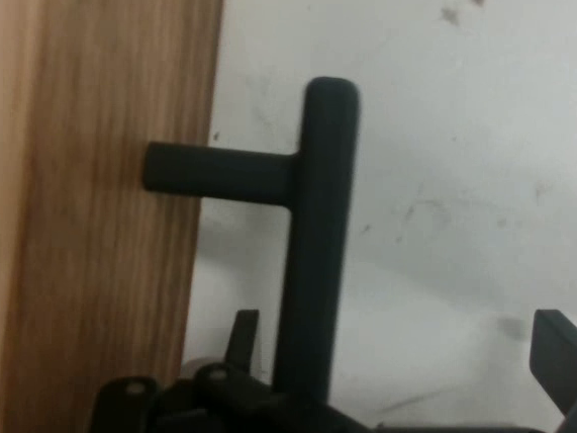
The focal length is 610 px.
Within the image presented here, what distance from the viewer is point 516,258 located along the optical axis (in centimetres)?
21.1

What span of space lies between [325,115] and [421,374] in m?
0.112

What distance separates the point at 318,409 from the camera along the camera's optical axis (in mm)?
109

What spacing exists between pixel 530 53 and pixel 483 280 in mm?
80

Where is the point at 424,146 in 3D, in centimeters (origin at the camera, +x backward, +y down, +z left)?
(-21.7, -2.5, -4.8)

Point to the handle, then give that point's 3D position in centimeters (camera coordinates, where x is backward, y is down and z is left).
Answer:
[319, 245], at (-14.3, 0.7, -0.7)

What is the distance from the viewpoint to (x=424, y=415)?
0.215 meters

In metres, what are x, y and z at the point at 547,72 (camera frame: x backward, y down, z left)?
(-0.210, -0.049, -0.089)

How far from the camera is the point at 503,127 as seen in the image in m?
0.212

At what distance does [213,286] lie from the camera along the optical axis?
0.751 ft

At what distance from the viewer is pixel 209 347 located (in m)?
0.229

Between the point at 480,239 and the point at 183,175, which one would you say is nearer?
the point at 183,175

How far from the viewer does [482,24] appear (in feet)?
0.702

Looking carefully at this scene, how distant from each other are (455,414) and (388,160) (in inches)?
3.61

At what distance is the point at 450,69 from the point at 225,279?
11.1cm

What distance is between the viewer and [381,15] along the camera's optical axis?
220mm
